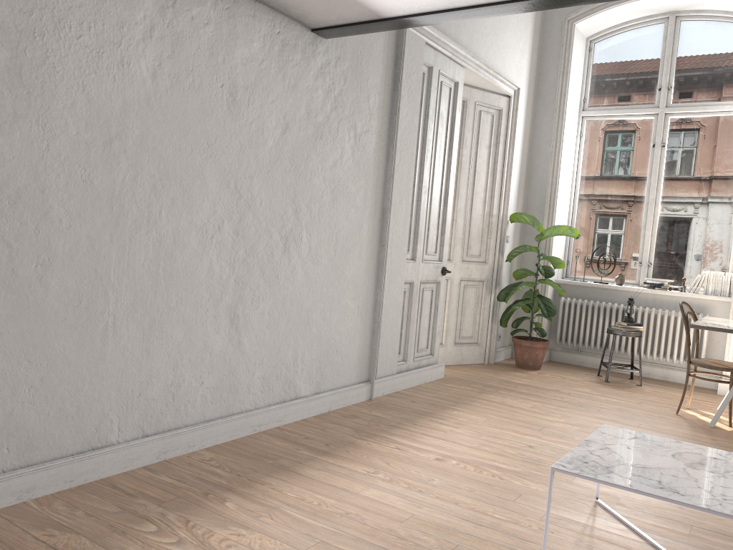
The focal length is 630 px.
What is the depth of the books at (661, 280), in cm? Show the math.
Edge pixels: (644, 280), (675, 281)
True size ≈ 32.2 cm
Apparent size = √((675 - 644)² + (281 - 280)²) = 31 px
Distance = focal length × true size / apparent size = 630 × 32.2 / 31 = 654.4 cm
